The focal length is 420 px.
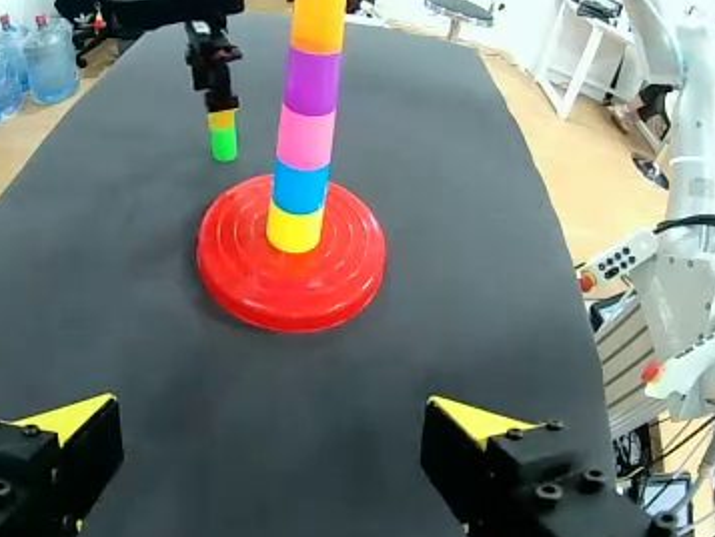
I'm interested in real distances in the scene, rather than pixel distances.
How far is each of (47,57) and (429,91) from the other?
183.0cm

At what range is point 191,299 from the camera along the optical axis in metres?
0.336

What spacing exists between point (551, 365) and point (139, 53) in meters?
0.766

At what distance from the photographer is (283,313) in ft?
1.067

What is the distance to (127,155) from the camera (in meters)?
0.430

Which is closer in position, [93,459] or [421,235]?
[93,459]

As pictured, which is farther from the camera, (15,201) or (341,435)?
(15,201)

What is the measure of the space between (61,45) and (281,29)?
1.498 meters

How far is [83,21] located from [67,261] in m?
2.069

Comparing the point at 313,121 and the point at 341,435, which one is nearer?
the point at 313,121

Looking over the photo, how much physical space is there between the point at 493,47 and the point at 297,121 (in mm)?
2940

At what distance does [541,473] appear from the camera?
0.071 meters

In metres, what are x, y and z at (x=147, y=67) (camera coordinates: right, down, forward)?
(-0.328, -0.329, 0.565)

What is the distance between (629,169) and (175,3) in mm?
2572

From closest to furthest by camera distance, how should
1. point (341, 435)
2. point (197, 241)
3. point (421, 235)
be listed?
point (341, 435) → point (197, 241) → point (421, 235)

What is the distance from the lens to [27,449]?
0.185 feet

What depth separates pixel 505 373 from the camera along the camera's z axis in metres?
0.356

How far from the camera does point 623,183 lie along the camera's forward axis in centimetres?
194.9

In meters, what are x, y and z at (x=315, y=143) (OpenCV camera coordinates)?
(-0.027, -0.085, 0.278)

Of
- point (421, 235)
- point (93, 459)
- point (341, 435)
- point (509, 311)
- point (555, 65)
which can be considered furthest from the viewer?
point (555, 65)

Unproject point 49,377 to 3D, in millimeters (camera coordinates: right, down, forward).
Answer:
(-237, 92, 260)

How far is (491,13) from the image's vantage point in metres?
1.704

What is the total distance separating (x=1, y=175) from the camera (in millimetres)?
1225
